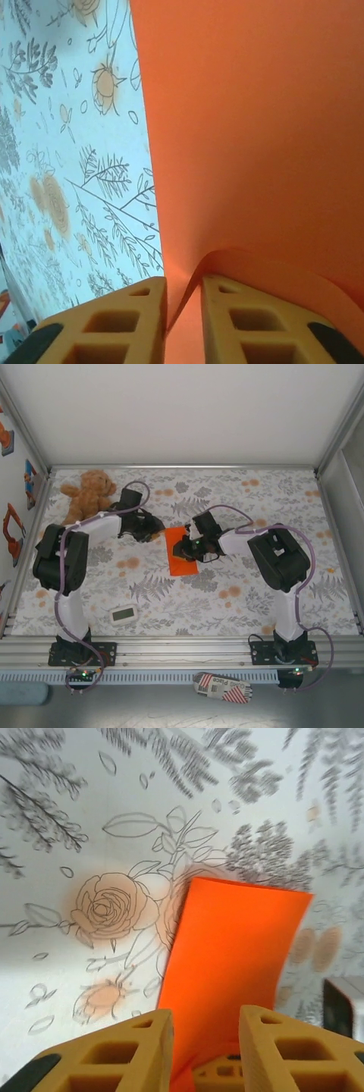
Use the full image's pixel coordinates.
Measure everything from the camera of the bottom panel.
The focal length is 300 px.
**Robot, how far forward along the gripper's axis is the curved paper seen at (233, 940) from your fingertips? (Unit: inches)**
around 2.5 inches

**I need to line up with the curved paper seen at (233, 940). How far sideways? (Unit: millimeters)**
15 millimeters right

